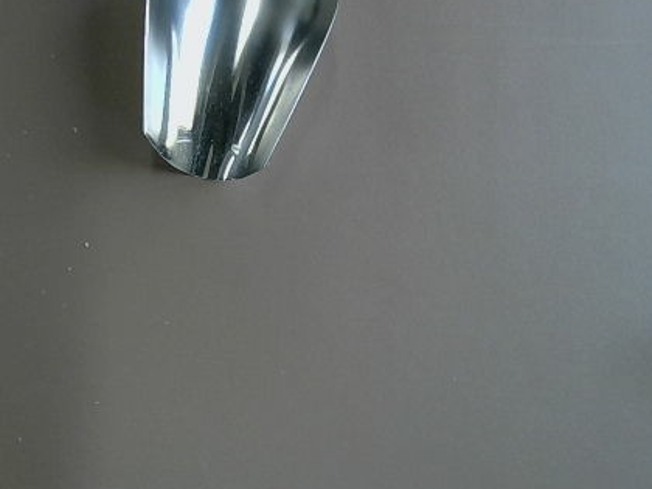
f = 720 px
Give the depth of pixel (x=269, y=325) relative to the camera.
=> 39.7 cm
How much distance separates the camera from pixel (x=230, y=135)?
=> 38.3 cm
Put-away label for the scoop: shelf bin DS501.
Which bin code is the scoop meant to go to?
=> The scoop should go to bin DS501.
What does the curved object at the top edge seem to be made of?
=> It seems to be made of shiny, polished metal.
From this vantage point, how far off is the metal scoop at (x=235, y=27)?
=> 38.1 cm
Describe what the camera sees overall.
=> A shiny, silver, curved piece shaped like a scoop comes in from the top edge, left of centre. Beneath it is a plain grey-brown surface with a few tiny pale specks. Nothing else is on the surface.
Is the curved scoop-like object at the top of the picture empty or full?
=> Empty
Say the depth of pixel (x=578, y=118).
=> 42.2 cm
